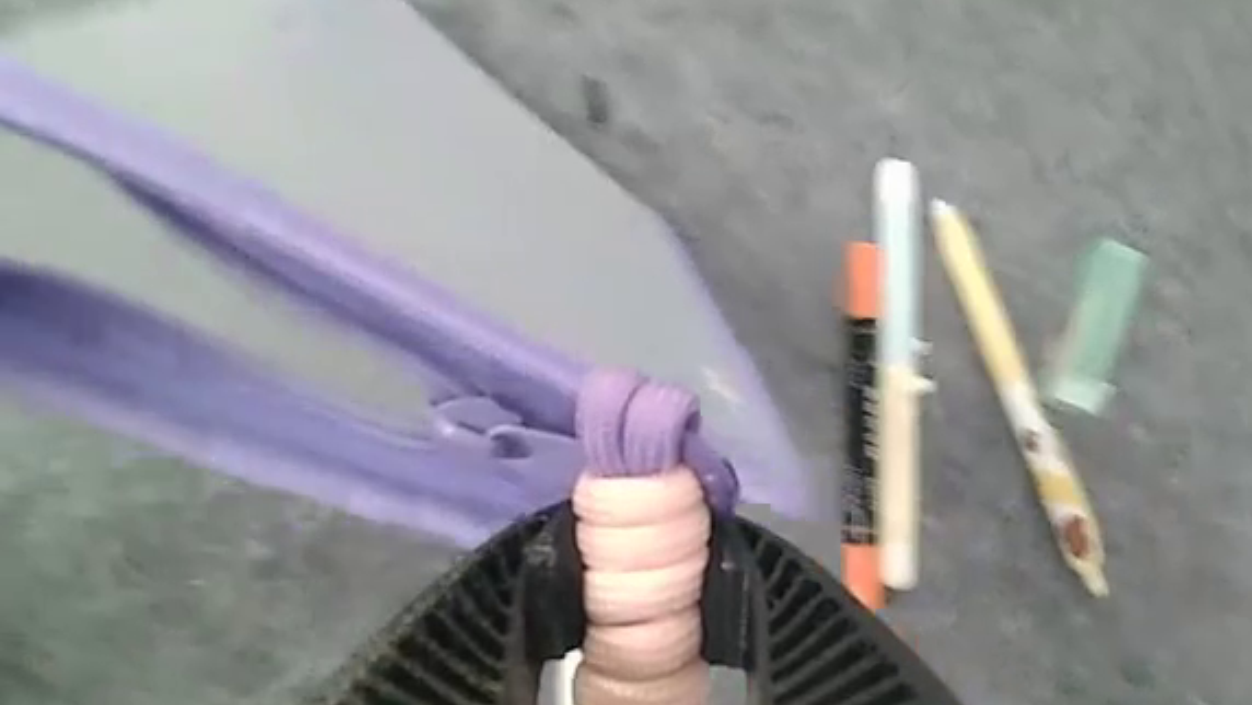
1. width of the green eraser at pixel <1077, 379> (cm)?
1.9 cm.
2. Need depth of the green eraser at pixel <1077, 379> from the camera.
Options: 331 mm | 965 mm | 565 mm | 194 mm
331 mm
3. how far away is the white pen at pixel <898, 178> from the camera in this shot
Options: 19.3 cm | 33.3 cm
33.3 cm
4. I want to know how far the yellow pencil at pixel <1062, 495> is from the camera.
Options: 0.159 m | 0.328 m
0.328 m
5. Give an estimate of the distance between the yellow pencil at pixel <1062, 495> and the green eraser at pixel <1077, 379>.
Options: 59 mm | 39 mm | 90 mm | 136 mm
39 mm
